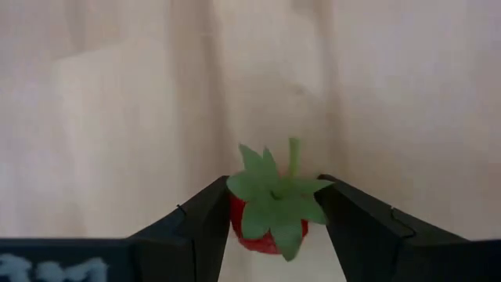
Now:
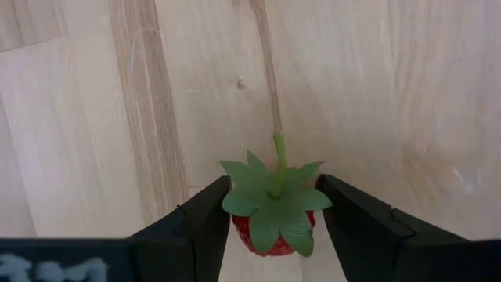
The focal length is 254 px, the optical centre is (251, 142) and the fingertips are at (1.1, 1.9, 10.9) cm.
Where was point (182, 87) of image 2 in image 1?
[240, 92]
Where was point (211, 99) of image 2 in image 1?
[269, 104]
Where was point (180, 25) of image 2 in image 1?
[241, 31]
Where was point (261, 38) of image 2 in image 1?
[324, 44]
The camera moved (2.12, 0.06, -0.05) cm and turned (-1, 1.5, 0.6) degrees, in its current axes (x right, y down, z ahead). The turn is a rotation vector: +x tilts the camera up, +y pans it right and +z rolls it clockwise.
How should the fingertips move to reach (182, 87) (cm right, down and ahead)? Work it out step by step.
Match in image 1: (240, 92)
Lens distortion: small
With the camera's turn undone = (240, 92) rotated by (1, -1.5, -0.6) degrees = (233, 87)
Disparity in x = 233 - 182 = 51 px
Pixels from centre = 233 - 251 = -18 px
Depth = (focal length × move right - pixels from centre × move ahead) / disparity = (254 × 2.12 - (-18) × (-0.05)) / 51 = (538.48 - 0.9) / 51 = 537.58 / 51 = 10.5 cm
Right of the camera = (x - centre x) × depth / focal length = (182 - 251) × 10.5 / 254 = -2.9 cm
Down from the camera = (y - centre y) × depth / focal length = (87 - 142) × 10.5 / 254 = -2.3 cm
Offset = (right, down, depth) - fingertips = (-2.9, -2.3, 10.5) - (1.1, 1.9, 10.9) = (-4.0, -4.2, -0.4) cm
Would the fingertips close on that exact spot? no
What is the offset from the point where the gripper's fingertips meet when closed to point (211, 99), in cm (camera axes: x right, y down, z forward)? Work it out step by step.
Match in image 1: (269, 104)
Lens distortion: small
With the camera's turn undone = (269, 104) rotated by (1, -1.5, -0.6) degrees = (262, 99)
Disparity in x = 262 - 211 = 51 px
Pixels from centre = 262 - 251 = 11 px
Depth = (focal length × move right - pixels from centre × move ahead) / disparity = (254 × 2.12 - 11 × (-0.05)) / 51 = (538.48 - (-0.55)) / 51 = 539.03 / 51 = 10.6 cm
Right of the camera = (x - centre x) × depth / focal length = (211 - 251) × 10.6 / 254 = -1.7 cm
Down from the camera = (y - centre y) × depth / focal length = (99 - 142) × 10.6 / 254 = -1.8 cm
Offset = (right, down, depth) - fingertips = (-1.7, -1.8, 10.6) - (1.1, 1.9, 10.9) = (-2.8, -3.7, -0.3) cm
Would the fingertips close on that exact spot? no
